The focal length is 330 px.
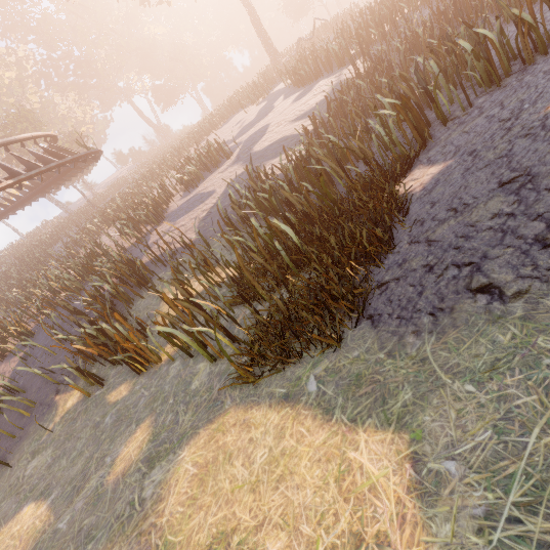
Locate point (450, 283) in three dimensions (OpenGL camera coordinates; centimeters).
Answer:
(162, -8, -299)

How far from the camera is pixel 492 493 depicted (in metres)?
1.65

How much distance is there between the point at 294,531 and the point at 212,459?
1395 millimetres

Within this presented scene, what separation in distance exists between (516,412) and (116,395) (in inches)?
279

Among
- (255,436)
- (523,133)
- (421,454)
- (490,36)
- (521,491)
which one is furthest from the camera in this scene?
(490,36)

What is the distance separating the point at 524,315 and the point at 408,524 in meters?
1.57

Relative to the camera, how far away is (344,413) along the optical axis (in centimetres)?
267

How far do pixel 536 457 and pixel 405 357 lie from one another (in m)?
1.11

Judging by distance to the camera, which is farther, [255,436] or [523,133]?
[523,133]

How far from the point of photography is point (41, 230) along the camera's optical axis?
5480 cm

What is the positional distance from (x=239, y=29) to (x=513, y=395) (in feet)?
299

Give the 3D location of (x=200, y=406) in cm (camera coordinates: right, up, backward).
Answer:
(-99, -174, -435)

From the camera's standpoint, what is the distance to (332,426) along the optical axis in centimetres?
266

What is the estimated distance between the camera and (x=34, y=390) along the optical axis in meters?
9.40

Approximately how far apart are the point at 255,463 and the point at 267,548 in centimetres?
72

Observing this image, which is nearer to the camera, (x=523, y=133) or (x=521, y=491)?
(x=521, y=491)

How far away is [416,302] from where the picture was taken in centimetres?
310

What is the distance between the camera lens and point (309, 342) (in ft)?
12.2

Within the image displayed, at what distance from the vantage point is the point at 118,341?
22.1 ft

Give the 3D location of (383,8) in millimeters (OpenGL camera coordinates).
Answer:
(5228, 12763, -15771)

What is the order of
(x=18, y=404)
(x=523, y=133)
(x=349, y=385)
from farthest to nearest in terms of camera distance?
(x=18, y=404), (x=523, y=133), (x=349, y=385)

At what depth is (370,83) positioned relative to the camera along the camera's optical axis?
10.4 m

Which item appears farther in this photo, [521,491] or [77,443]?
[77,443]
